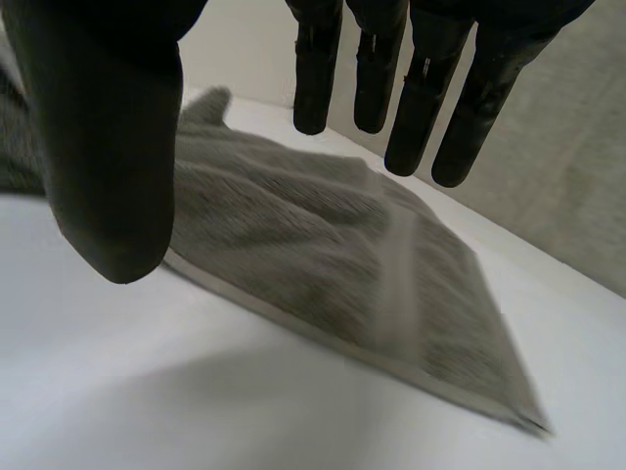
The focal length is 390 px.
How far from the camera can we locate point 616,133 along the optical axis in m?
0.502

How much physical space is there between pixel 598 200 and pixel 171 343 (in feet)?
1.880

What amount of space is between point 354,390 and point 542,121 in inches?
20.96

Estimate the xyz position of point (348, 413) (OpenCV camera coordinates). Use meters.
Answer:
(0.020, 0.094, 0.199)

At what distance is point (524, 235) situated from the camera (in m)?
0.585

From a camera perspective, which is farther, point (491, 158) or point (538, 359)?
point (491, 158)

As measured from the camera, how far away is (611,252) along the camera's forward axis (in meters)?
0.512

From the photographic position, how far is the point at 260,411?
18.3 cm

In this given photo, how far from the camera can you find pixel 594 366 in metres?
0.327

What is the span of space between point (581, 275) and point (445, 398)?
42.2cm

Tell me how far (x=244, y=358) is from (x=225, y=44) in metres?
0.681

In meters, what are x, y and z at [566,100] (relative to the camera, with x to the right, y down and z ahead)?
(0.363, -0.185, 0.538)

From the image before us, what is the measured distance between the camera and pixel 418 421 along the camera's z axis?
0.208 m

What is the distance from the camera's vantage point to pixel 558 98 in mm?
544

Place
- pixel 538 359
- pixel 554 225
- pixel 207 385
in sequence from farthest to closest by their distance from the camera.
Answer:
pixel 554 225
pixel 538 359
pixel 207 385

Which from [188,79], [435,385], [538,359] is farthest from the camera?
[188,79]

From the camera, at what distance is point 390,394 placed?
0.219 meters

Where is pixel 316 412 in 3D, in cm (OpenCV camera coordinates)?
(0.3, 9.1, 19.3)

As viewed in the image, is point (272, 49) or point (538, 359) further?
point (272, 49)

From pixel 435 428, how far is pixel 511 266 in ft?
1.045

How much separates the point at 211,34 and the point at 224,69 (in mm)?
66

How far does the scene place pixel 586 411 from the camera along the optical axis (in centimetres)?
26.8
